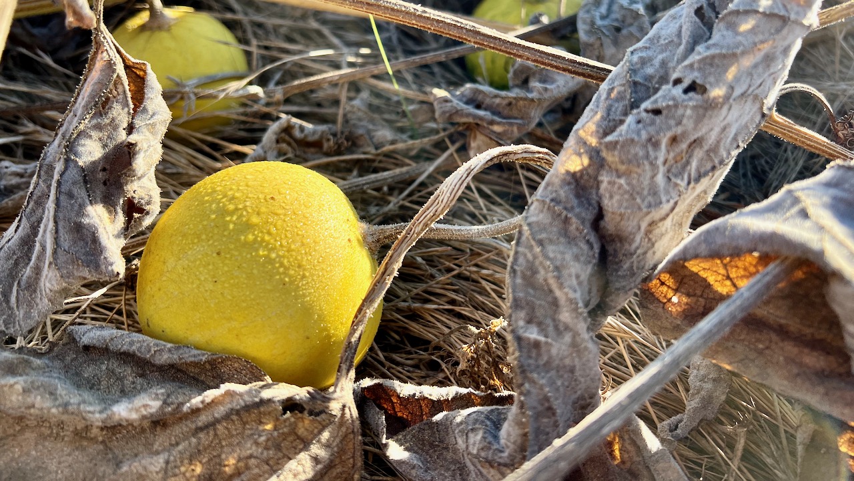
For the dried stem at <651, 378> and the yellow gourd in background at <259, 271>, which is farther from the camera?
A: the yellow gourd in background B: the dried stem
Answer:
A
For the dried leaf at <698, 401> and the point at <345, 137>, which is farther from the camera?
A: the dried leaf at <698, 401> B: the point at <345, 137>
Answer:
B
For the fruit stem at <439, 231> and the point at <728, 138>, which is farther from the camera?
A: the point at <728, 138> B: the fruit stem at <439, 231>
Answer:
B
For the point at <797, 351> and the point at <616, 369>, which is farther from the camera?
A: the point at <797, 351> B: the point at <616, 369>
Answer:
B
